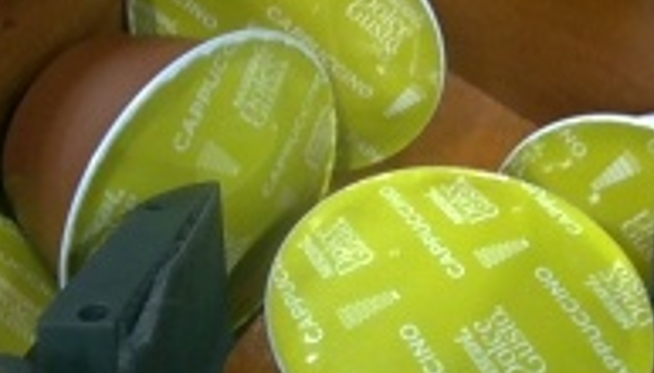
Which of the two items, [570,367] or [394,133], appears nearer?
[570,367]

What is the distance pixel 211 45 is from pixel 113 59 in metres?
0.02

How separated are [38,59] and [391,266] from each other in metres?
0.06

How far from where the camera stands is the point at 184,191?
0.09 m

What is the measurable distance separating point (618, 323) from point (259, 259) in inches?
2.03

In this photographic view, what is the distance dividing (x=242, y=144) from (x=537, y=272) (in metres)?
0.04

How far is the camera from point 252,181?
108 millimetres

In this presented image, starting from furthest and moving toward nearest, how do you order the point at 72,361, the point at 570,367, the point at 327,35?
the point at 327,35 > the point at 570,367 > the point at 72,361

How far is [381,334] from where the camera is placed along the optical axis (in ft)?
0.32

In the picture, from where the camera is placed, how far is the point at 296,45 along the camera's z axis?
10.9 cm

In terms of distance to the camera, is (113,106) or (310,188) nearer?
(113,106)

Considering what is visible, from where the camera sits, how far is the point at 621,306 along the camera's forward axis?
9.1cm

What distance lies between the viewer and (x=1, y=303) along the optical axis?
0.09 m

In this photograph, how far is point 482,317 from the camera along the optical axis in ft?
0.32

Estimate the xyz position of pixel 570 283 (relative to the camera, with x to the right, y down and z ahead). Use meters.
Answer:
(0.034, 0.014, 0.101)

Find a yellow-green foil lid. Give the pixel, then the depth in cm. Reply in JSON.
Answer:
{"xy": [462, 320], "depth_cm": 9.7}

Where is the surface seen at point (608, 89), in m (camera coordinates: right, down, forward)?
(0.052, -0.018, 0.132)

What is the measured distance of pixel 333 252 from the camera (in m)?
0.11
